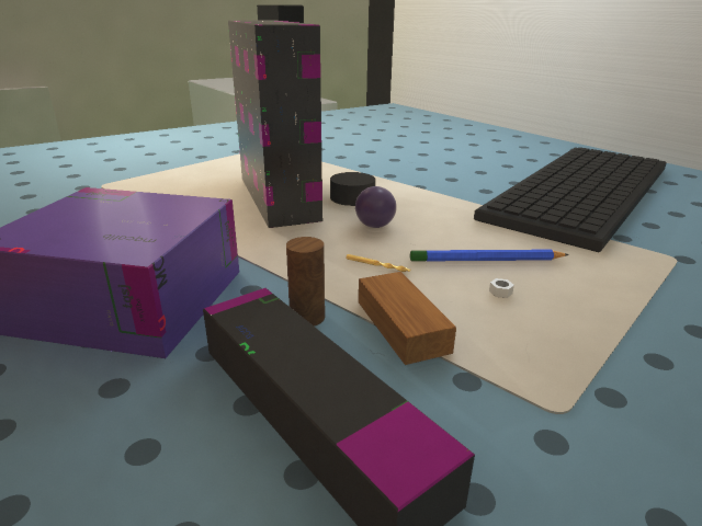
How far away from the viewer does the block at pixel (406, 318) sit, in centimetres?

around 33 cm

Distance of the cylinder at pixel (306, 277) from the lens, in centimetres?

around 34 cm

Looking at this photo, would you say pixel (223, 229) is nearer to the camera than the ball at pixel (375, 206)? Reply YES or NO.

YES

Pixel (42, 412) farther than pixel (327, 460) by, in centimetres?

around 5 cm

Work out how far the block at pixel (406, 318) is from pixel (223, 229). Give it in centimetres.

around 16 cm

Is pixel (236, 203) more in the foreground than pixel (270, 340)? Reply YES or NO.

NO

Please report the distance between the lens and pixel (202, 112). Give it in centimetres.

around 228 cm

